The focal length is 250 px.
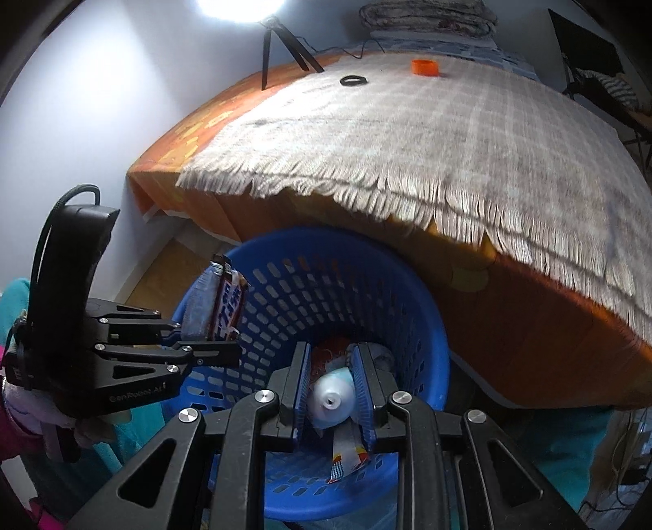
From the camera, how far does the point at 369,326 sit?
13.22 inches

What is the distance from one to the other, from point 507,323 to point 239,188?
252 millimetres

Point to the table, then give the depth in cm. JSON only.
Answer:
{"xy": [530, 326], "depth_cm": 13.2}

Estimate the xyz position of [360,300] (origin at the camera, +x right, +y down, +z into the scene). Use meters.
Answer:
(0.037, 0.020, 0.289)

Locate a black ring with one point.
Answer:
(353, 80)

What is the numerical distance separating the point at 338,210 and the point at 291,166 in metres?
0.06

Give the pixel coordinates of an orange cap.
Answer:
[425, 67]

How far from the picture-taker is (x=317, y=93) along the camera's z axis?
285 millimetres

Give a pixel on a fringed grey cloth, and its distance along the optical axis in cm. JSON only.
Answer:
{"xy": [408, 135], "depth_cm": 18.4}

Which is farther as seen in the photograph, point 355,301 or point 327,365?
point 327,365

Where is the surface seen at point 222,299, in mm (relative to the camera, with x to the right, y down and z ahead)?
(-73, 11, 162)

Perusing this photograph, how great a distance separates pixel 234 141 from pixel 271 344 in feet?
0.94

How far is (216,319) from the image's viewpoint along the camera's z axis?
0.521 ft

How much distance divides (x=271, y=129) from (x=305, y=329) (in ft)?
0.93

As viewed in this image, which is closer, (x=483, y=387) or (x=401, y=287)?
(x=401, y=287)

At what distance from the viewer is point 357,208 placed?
15.4 centimetres

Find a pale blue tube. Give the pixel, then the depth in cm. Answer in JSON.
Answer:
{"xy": [332, 402], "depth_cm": 10.5}

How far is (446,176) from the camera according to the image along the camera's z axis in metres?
0.15

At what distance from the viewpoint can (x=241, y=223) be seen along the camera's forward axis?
11.30 inches

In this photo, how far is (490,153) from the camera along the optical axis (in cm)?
15.3

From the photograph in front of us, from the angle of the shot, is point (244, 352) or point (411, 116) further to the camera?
point (244, 352)

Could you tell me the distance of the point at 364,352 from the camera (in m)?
0.11
